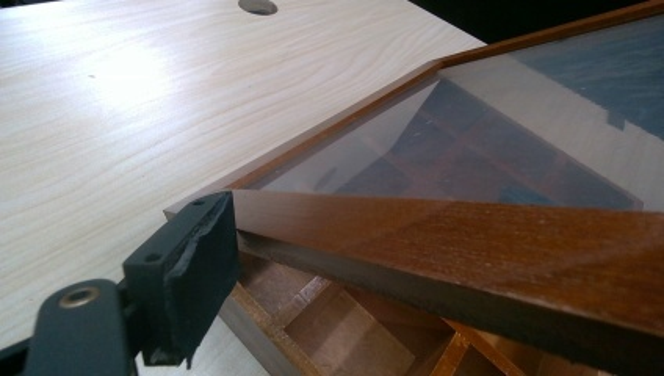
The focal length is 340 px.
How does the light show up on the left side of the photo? A bright patch of glare shines on the pale surface there.
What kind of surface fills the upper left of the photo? A pale wood-grain tabletop
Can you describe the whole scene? A brown wooden box with divided compartments sits on a pale wood-grain table, and its lid, a clear panel in a wooden frame, is raised partly open. A dark gripper finger reaches in from the lower left, next to the edge of the lid. The clear panel shows reflections, and the background at the top right is dark.
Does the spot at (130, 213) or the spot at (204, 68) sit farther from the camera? Of the spot at (130, 213) and the spot at (204, 68), the more remote from the camera is the spot at (204, 68).
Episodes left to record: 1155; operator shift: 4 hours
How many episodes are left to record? There are 1155 episodes left to record.
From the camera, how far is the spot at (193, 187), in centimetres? The camera is separated from the spot at (193, 187) by 23.9 centimetres.
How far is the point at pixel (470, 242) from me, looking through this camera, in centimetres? The depth of the point at pixel (470, 242) is 6.3 centimetres.
